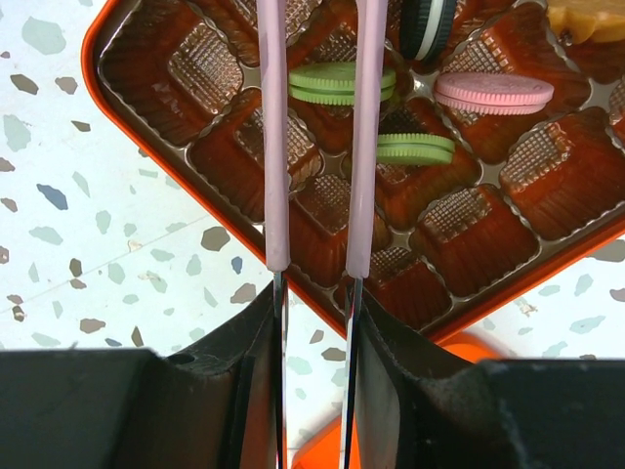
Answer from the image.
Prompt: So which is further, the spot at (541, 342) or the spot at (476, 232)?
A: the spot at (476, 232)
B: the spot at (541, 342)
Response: B

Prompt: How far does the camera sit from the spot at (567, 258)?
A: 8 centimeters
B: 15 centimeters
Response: B

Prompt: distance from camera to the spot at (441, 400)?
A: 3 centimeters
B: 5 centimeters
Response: B

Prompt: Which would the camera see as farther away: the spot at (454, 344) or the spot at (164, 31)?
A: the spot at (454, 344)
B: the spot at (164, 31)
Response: A

